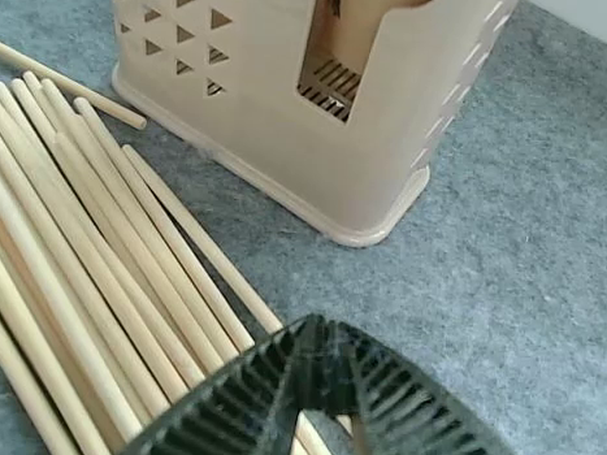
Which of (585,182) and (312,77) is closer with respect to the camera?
(312,77)

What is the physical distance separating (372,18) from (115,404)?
0.135 m

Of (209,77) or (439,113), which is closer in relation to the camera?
(439,113)

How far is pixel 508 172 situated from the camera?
11.43 inches

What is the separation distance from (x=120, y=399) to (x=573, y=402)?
16.1 centimetres

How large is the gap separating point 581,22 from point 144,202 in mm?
341

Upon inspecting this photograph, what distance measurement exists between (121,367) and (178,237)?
0.178 feet

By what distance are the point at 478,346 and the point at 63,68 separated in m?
0.214

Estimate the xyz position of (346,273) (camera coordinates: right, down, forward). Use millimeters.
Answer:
(17, 18, 233)

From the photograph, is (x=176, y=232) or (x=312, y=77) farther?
(x=176, y=232)

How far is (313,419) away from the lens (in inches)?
7.70

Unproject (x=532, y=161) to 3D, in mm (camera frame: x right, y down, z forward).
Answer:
(121, -35, 299)

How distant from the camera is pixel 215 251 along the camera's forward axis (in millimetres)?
222

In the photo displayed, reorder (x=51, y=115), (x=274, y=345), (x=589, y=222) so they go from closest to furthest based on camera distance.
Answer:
(x=274, y=345), (x=51, y=115), (x=589, y=222)

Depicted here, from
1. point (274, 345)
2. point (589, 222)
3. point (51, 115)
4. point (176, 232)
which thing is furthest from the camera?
point (589, 222)

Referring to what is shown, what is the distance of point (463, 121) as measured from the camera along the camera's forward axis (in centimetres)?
30.7

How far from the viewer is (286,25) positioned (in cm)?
18.9

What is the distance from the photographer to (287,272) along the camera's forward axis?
8.96 inches

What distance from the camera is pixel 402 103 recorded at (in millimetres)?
184

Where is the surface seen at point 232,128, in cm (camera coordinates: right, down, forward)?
(-2.8, -4.0, 23.9)

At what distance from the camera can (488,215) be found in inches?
10.58

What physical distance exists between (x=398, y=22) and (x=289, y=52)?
0.045 metres

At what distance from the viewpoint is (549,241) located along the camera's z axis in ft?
0.873
